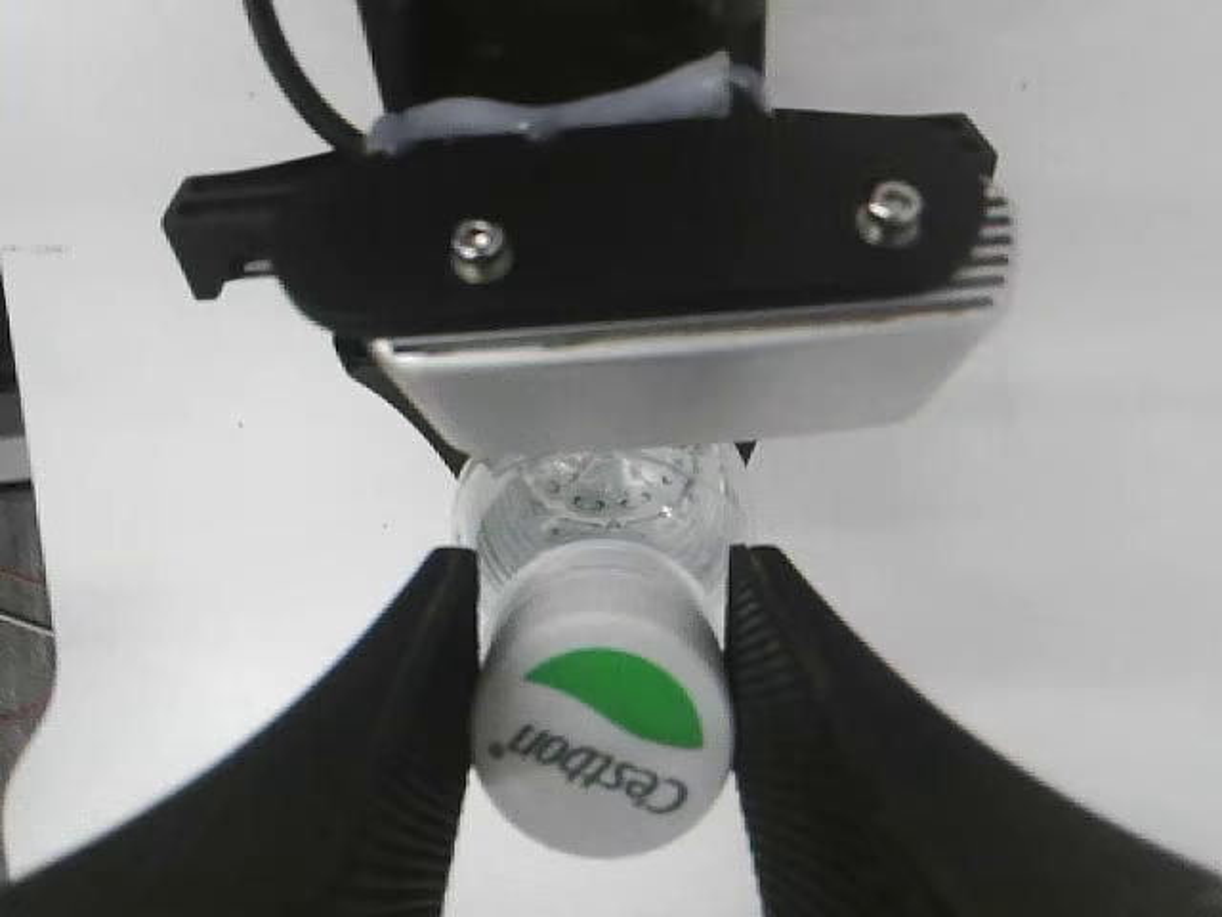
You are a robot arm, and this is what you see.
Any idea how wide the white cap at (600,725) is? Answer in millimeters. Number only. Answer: 29
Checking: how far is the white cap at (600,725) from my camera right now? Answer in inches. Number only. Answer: 4.2
